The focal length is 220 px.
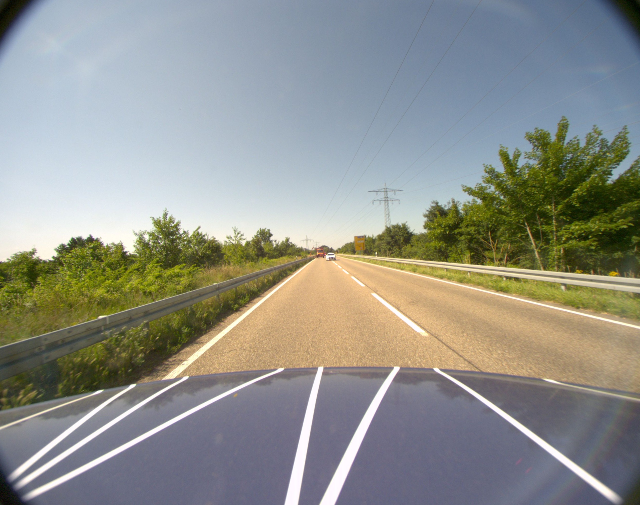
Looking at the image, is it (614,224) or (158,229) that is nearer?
(614,224)

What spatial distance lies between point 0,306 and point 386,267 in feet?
68.3

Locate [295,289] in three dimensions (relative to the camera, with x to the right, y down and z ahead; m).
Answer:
(-1.17, 1.58, 10.43)

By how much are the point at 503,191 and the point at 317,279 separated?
39.5 feet

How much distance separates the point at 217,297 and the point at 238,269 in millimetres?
13479

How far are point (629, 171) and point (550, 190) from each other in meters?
2.58

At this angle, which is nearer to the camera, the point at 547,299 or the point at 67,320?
the point at 67,320

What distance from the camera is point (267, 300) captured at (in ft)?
27.5

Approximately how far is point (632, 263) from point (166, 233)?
81.3 feet

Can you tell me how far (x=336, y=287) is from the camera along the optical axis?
1080 centimetres

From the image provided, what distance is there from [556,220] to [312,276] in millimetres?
14870

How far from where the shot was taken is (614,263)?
1107cm

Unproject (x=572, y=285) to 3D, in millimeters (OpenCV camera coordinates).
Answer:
(6758, 815, 6047)

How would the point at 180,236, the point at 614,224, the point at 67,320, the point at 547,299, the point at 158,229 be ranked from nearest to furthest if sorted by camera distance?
the point at 67,320 < the point at 547,299 < the point at 614,224 < the point at 158,229 < the point at 180,236

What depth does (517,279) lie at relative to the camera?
25.2ft

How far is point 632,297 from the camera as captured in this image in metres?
4.82

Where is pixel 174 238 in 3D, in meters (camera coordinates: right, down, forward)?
(-10.07, -1.17, 15.43)

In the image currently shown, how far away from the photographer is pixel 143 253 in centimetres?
1489

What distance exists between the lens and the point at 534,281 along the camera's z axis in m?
7.10

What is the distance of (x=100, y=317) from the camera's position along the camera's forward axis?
6.45 meters

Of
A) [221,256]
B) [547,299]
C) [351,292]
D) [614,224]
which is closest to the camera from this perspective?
[547,299]

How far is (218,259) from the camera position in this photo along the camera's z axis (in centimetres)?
1971
